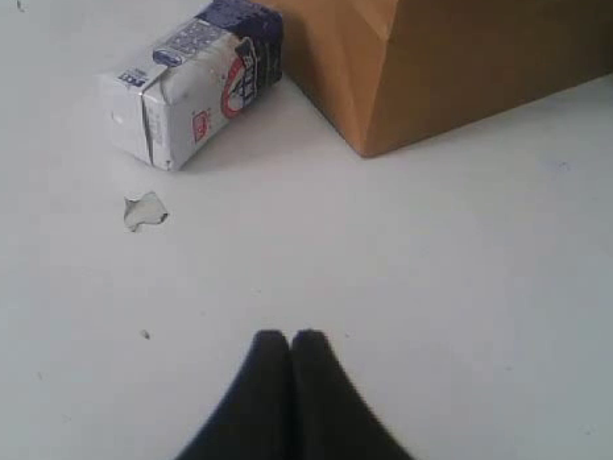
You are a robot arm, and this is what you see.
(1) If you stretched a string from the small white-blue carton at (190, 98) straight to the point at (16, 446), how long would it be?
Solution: about 16.3 cm
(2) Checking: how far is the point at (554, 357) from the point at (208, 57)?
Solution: about 20.6 cm
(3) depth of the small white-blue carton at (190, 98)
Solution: about 30.2 cm
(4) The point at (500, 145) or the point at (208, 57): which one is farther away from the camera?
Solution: the point at (500, 145)
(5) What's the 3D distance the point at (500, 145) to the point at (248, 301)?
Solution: about 18.0 cm
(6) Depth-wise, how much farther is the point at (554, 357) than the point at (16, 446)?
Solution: about 5.0 cm
